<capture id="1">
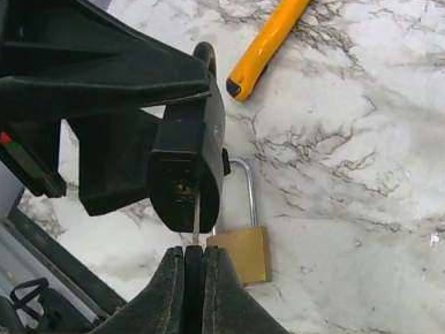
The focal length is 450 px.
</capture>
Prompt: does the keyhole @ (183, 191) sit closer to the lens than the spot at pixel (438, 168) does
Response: Yep.

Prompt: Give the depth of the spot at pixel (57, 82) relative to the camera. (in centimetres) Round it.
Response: 17

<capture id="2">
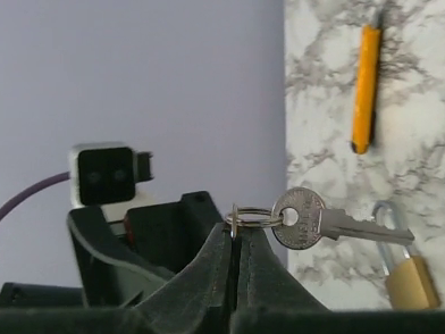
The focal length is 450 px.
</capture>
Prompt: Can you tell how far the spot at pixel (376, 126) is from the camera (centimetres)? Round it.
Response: 44

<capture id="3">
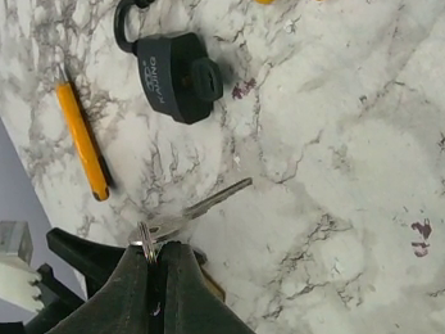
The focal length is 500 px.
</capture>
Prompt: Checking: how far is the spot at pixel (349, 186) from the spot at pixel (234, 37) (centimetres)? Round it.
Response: 11

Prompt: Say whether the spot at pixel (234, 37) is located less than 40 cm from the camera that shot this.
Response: Yep.

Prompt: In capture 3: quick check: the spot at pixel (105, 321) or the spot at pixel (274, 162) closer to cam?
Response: spot at pixel (105, 321)

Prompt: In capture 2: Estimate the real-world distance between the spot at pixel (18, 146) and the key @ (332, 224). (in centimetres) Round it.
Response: 66

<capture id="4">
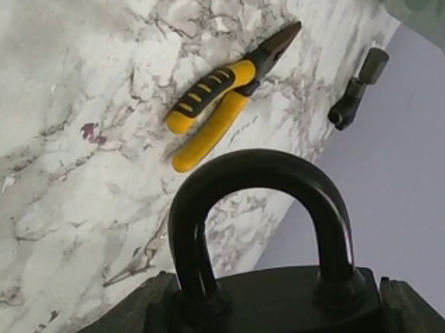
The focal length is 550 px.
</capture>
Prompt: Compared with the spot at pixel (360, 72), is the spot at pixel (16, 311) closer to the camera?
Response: Yep.

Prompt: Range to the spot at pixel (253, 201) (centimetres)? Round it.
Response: 63

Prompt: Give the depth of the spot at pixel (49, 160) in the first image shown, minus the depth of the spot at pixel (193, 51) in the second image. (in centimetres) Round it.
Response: -54

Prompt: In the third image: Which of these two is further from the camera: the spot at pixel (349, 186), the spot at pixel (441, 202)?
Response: spot at pixel (349, 186)

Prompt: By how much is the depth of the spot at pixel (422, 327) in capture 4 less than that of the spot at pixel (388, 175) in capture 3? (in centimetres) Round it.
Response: 16

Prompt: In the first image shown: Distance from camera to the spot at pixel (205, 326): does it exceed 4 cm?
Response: Yep.

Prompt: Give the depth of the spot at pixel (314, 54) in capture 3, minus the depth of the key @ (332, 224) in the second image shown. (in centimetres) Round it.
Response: 12

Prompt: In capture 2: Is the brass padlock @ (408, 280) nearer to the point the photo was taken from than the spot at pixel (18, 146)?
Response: Yep.

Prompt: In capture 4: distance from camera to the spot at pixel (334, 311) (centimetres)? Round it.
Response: 13

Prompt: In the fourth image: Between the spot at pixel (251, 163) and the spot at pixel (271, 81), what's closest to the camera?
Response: spot at pixel (251, 163)

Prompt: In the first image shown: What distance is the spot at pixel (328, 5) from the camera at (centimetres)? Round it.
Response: 41

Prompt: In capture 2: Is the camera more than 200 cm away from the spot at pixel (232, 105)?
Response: Nope.

